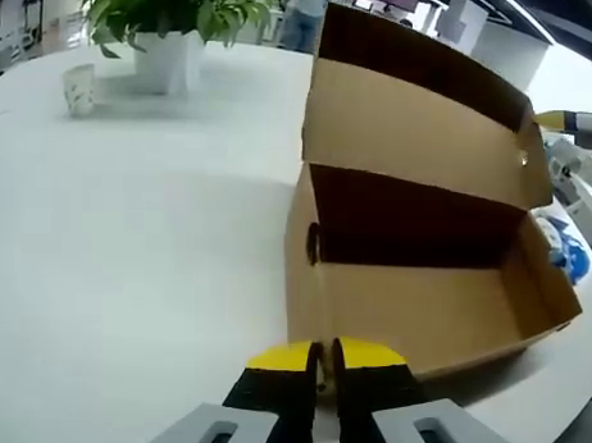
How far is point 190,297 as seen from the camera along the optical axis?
0.20m

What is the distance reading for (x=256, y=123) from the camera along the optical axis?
0.41 m

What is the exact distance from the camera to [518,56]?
11.388 feet

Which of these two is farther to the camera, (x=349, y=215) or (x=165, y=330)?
(x=349, y=215)

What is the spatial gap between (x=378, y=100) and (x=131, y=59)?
76.8 cm

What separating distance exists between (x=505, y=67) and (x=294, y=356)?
22.182 feet

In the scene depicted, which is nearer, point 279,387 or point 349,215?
point 279,387

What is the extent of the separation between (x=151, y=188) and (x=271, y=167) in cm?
14.8

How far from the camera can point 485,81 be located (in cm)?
22.5

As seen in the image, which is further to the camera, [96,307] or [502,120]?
[502,120]

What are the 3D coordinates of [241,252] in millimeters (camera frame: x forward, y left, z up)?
(239, 49, -28)

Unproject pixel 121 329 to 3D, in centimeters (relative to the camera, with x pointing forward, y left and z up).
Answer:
(16.4, 13.6, -8.1)

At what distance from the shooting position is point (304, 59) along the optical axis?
31.92 inches

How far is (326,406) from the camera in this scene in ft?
0.52

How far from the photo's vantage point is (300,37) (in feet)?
7.58

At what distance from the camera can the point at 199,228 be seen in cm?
24.7

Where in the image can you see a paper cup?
[80, 88]

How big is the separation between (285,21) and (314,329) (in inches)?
119.72
